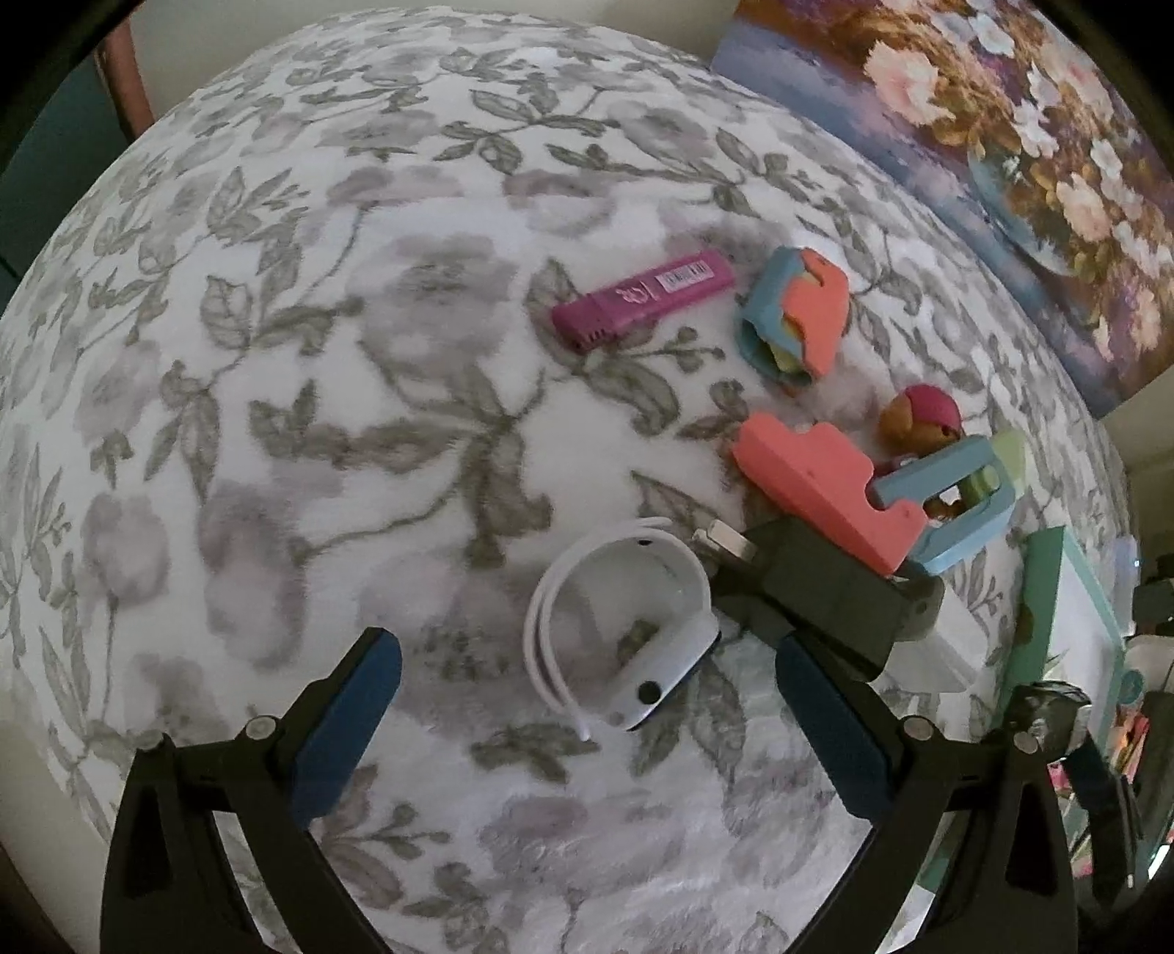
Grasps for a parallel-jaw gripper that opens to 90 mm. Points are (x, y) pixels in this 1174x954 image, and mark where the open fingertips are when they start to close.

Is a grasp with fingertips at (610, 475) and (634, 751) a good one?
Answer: Yes

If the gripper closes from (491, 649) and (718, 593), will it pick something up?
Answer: No

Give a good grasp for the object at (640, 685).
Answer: [[541, 519], [675, 704]]

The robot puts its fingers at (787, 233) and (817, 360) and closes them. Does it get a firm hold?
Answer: No

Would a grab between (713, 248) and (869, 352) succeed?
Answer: Yes

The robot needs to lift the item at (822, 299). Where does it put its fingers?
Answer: [[731, 272], [847, 358]]

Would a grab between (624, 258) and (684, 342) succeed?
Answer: Yes

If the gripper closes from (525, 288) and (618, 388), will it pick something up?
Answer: Yes

